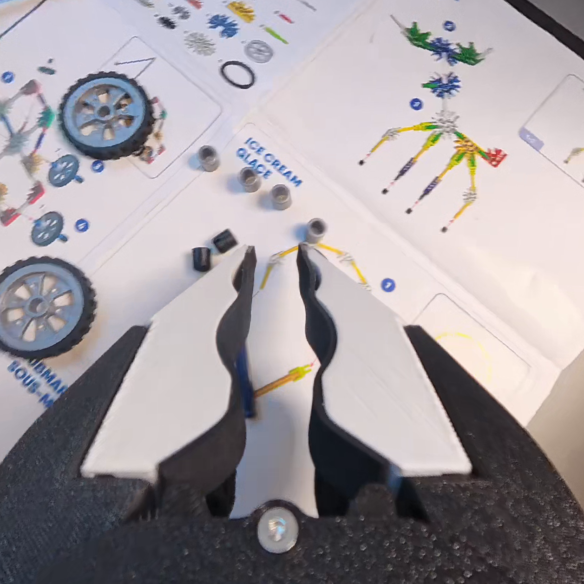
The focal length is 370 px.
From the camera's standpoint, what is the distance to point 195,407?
0.07 meters

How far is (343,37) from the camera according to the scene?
19.7 cm

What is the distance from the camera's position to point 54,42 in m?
0.19

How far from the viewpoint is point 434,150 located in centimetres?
18.7

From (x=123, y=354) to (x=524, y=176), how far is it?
19.6cm

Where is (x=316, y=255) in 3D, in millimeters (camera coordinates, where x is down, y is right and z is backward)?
(-13, 8, -128)

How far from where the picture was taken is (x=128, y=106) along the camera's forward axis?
182 millimetres

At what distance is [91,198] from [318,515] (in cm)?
17.4

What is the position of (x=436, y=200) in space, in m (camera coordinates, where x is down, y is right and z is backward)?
(-0.045, 0.069, -0.182)

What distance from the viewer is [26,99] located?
185 millimetres

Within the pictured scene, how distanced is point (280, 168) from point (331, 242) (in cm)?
4.4

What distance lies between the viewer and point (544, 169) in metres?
0.19

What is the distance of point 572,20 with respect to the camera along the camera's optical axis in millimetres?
205

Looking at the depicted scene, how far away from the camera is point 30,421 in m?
0.16

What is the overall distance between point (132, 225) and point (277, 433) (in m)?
0.12

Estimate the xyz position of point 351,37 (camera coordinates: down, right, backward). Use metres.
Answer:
(-0.135, 0.031, -0.197)
